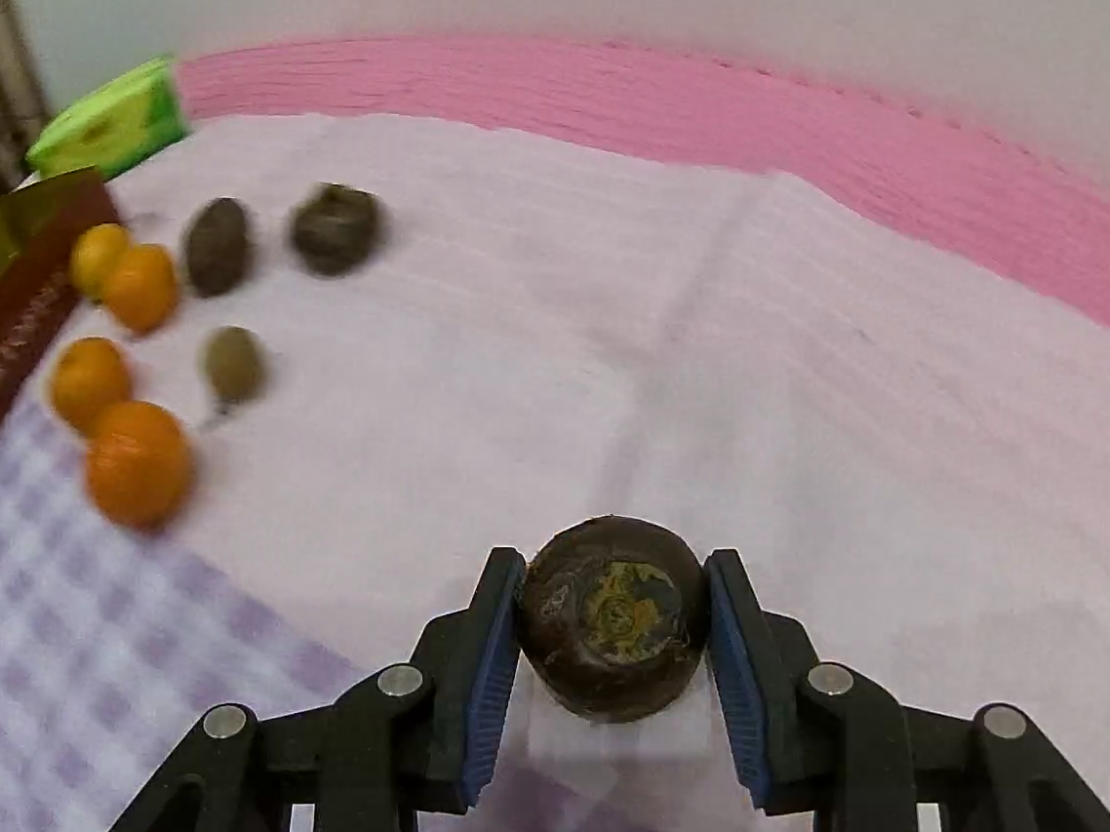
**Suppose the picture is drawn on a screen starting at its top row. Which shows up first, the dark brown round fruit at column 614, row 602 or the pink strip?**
the pink strip

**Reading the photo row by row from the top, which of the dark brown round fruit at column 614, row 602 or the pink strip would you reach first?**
the pink strip

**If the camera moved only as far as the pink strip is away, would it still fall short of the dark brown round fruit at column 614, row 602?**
no

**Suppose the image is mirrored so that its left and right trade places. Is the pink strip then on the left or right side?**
left

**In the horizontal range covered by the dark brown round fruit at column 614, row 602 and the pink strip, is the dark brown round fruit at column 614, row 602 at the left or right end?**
left

